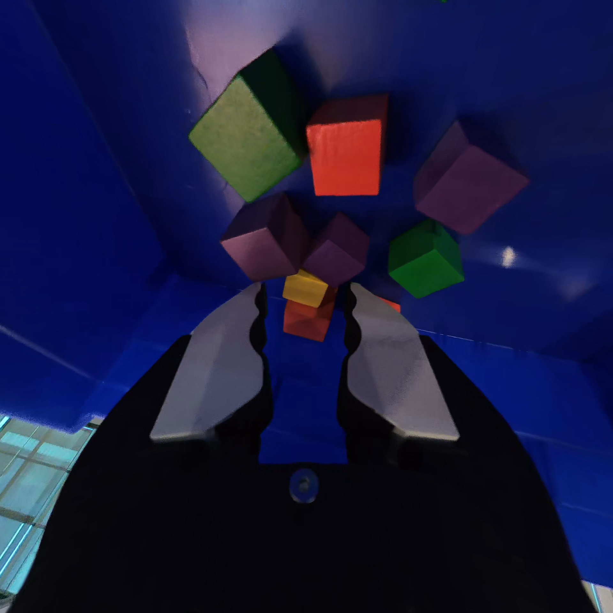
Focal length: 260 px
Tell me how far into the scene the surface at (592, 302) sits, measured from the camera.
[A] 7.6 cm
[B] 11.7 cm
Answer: B
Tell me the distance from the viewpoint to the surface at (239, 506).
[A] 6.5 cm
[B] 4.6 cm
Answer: B
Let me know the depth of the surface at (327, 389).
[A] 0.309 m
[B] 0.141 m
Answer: B
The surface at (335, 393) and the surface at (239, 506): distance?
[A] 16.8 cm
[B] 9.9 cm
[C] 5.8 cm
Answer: B
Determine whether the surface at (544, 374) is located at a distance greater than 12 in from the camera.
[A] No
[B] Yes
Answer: A
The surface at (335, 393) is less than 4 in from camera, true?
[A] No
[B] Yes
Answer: A
